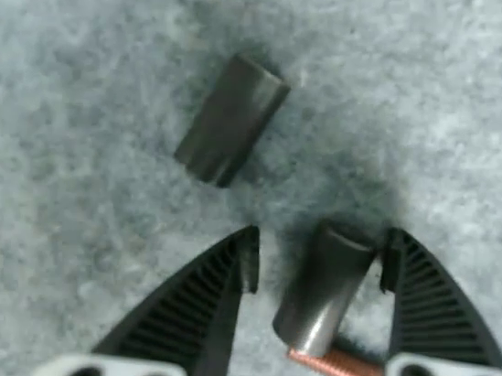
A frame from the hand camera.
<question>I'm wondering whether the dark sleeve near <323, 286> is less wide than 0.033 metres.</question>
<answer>Yes</answer>
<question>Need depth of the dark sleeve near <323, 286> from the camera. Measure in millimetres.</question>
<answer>107 millimetres</answer>
